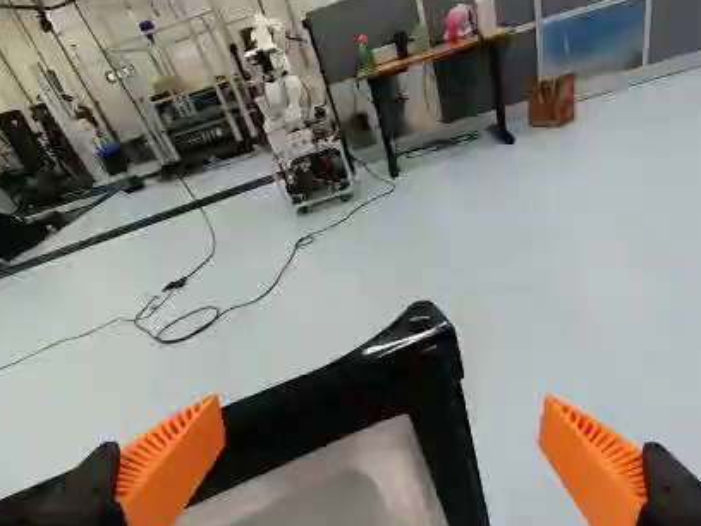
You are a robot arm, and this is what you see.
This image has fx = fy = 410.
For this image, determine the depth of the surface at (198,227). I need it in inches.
Approximately 140.3 inches.
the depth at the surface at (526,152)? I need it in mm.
It's 2870 millimetres away.
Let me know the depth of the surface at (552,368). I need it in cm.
It's about 114.0 centimetres away.
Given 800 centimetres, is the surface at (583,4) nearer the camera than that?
Yep
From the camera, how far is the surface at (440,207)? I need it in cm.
It's about 246.5 centimetres away.
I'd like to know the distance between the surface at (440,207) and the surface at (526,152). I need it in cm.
~91.0 centimetres
